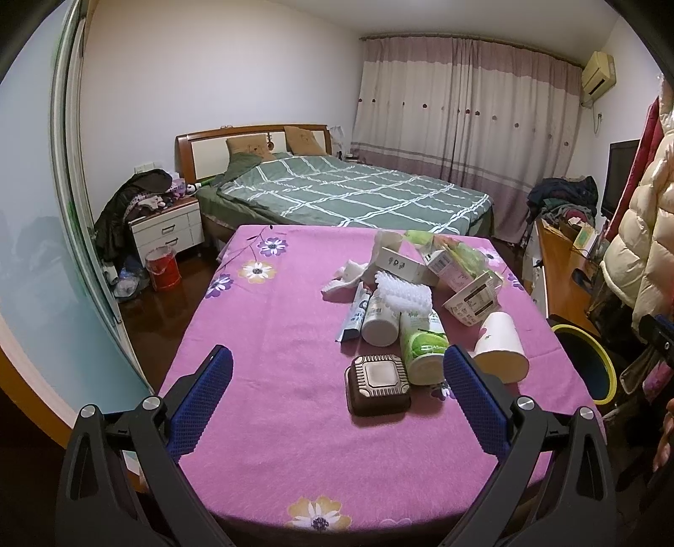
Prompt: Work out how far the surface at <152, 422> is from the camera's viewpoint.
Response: ~53 mm

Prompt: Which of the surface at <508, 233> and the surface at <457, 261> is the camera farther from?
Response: the surface at <508, 233>

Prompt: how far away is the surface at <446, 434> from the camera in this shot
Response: ~217 mm

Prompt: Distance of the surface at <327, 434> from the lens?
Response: ~222 mm

